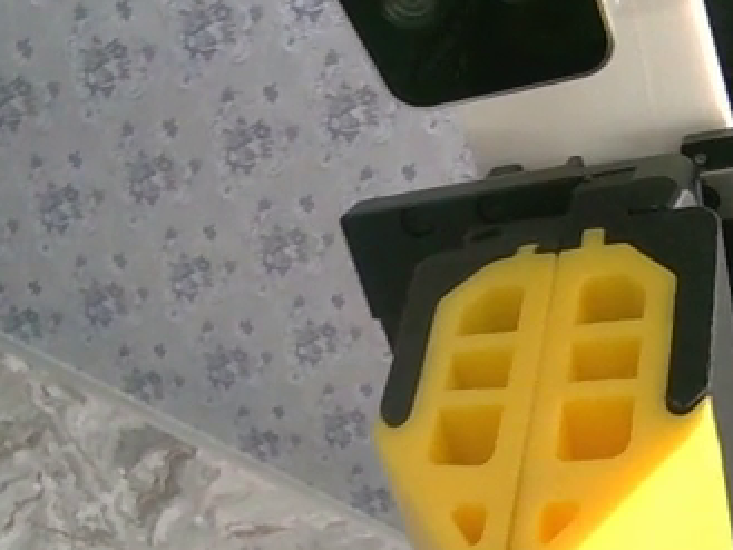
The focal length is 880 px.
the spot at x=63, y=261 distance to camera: 78.0 centimeters
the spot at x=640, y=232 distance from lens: 13.8 centimeters
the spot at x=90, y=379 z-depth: 81.4 centimeters
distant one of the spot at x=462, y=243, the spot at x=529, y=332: The spot at x=462, y=243
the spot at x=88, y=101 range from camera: 71.3 centimeters
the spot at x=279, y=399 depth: 79.5 centimeters
